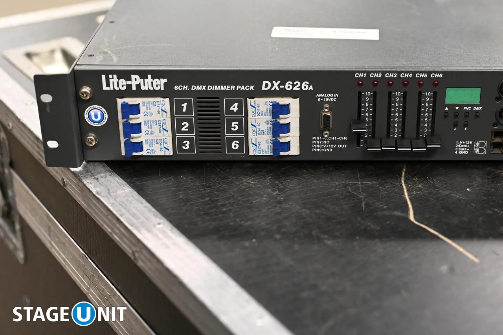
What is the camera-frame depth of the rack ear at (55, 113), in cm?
76.2
